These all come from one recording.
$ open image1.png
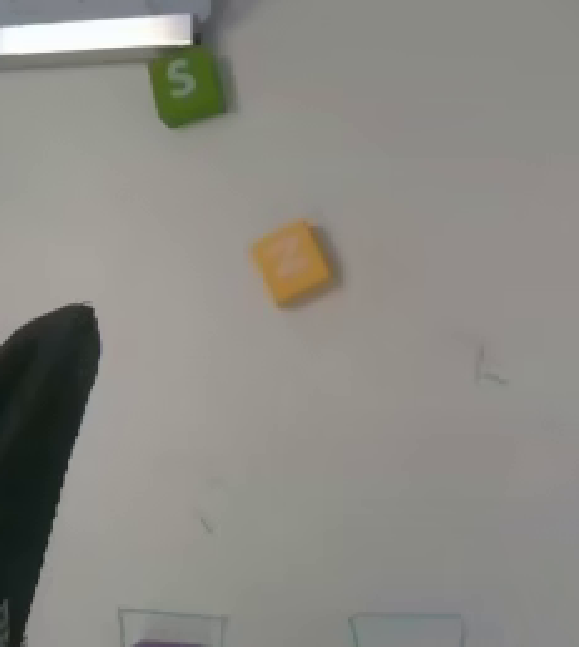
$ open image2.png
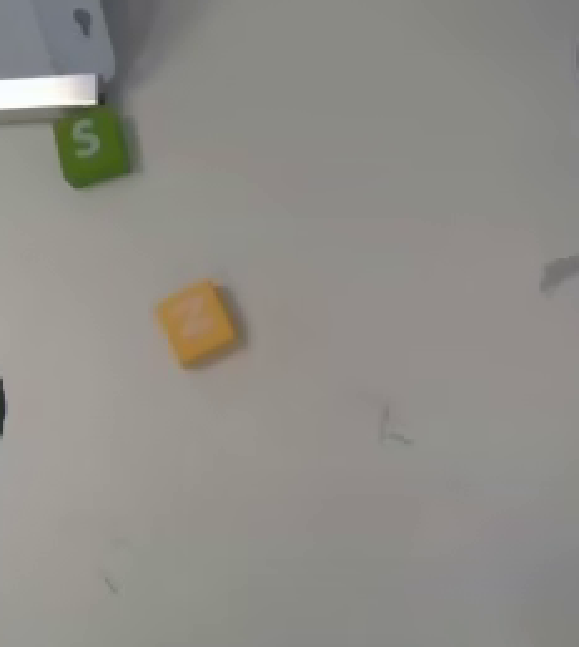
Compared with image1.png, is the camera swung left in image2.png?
no
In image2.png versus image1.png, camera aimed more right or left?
right
